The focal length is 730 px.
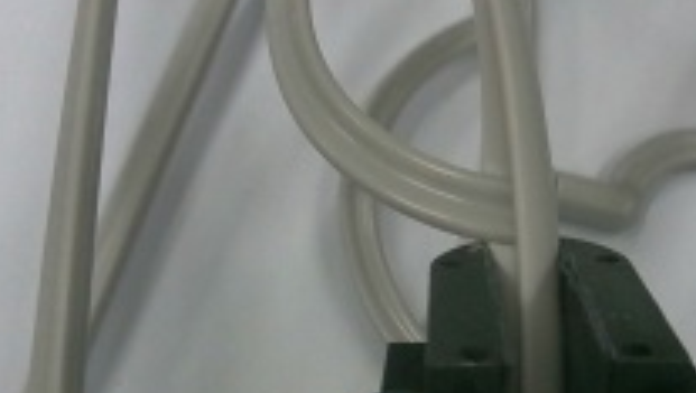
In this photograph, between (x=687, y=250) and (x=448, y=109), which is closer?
(x=687, y=250)

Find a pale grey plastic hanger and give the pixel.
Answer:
(512,166)

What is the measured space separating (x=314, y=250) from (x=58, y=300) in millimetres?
67

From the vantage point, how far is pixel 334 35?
0.24 metres

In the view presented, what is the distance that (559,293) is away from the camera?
0.277ft

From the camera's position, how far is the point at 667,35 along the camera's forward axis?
0.23 m

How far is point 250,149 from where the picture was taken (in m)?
0.23

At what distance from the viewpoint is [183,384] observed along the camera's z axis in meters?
0.19

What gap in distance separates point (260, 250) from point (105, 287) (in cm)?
4.1

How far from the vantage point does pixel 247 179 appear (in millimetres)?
220

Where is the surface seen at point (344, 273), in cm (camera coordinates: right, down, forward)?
(0.0, 2.1, 20.3)

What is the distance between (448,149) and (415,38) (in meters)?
0.04

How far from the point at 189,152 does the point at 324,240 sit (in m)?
0.05

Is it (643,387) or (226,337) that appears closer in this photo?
(643,387)

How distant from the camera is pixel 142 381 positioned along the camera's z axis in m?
0.19

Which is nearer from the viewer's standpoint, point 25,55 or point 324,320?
point 324,320

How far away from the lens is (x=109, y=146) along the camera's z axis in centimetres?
22.9

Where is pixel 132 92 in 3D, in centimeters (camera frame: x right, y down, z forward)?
(-6.4, -3.1, 23.9)
